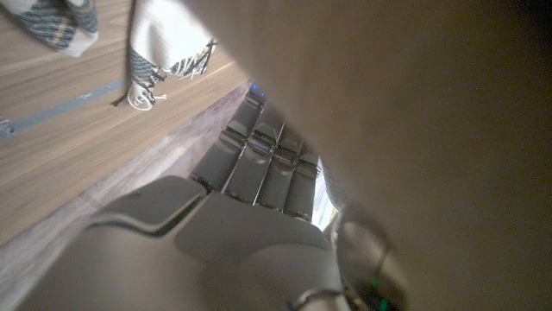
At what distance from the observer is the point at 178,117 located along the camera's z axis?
558 mm

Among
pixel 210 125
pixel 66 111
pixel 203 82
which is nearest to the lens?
pixel 66 111

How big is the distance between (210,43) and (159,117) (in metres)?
0.232

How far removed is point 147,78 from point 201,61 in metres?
0.097

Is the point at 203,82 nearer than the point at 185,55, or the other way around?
the point at 185,55

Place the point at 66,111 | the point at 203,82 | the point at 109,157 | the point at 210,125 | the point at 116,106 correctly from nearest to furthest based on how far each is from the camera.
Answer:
the point at 66,111, the point at 116,106, the point at 109,157, the point at 203,82, the point at 210,125

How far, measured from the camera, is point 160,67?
0.319 meters

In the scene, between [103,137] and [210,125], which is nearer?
[103,137]

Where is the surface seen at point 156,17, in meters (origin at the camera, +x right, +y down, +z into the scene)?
(-0.166, -0.180, 0.259)

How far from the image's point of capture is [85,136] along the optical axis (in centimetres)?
33.2

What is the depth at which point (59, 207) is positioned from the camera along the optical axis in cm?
41.0

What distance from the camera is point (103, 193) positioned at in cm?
45.5

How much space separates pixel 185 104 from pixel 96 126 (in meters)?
0.236

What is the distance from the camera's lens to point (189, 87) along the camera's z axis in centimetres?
49.3

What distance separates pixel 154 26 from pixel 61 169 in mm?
295

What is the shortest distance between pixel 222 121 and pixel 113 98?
1.211ft

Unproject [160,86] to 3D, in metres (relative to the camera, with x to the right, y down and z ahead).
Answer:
(-0.246, -0.145, 0.398)

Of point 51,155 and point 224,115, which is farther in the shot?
point 224,115

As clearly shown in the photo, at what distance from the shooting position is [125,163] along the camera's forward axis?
49.9cm

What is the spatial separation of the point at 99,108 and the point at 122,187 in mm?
233

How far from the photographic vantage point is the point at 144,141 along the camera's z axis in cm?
50.0

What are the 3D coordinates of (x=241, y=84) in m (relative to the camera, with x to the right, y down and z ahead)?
(-0.157, -0.303, 0.806)

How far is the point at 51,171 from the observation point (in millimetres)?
326
